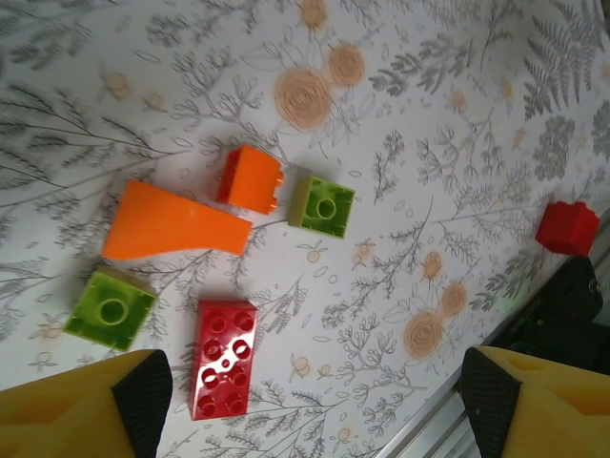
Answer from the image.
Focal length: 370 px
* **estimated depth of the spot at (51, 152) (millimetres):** 183
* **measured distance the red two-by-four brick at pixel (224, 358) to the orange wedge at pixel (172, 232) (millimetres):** 78
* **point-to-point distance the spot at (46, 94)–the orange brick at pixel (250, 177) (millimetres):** 106
